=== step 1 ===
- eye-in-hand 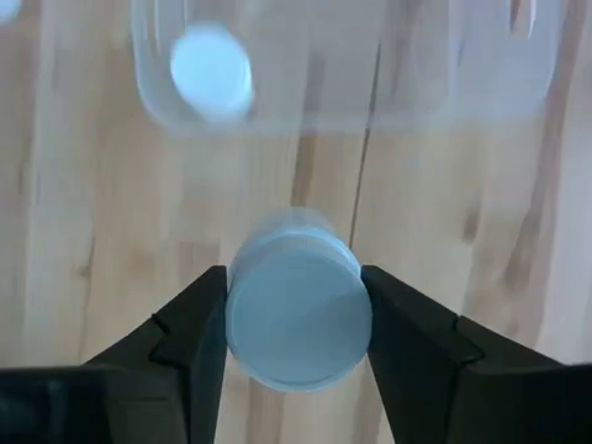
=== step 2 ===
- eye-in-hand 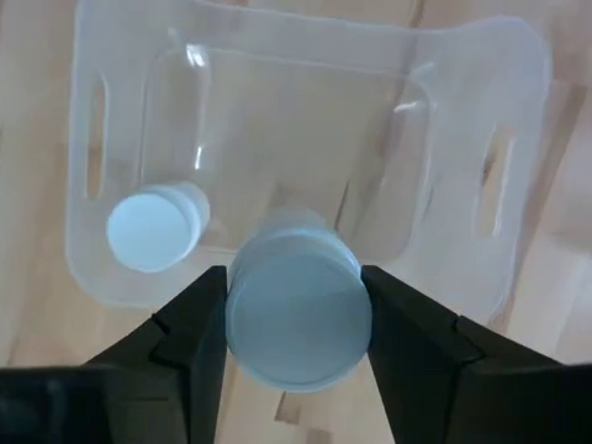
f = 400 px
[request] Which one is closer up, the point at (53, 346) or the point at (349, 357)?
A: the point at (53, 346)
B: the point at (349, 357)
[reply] B: the point at (349, 357)
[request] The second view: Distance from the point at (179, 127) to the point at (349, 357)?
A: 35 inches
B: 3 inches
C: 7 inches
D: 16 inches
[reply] C: 7 inches
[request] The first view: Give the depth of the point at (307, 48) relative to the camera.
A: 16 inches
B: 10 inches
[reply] B: 10 inches
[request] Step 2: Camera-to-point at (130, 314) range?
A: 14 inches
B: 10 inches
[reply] B: 10 inches
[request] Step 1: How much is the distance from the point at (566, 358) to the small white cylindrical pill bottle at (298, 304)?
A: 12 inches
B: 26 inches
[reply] A: 12 inches
